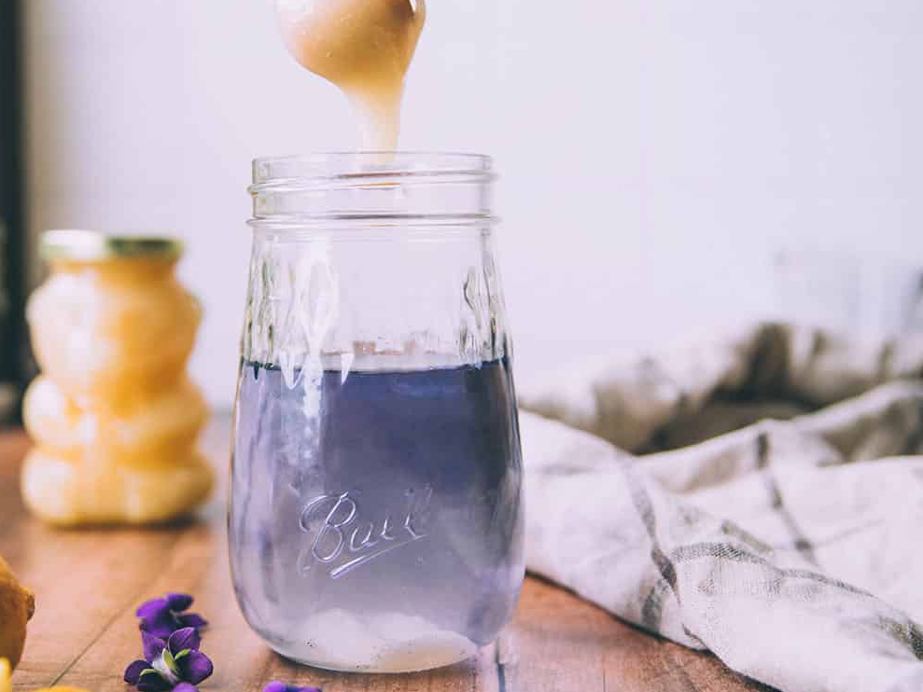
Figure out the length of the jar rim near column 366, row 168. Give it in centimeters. 7.0
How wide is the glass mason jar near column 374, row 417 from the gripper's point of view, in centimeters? 7.9
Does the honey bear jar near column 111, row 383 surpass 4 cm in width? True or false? true
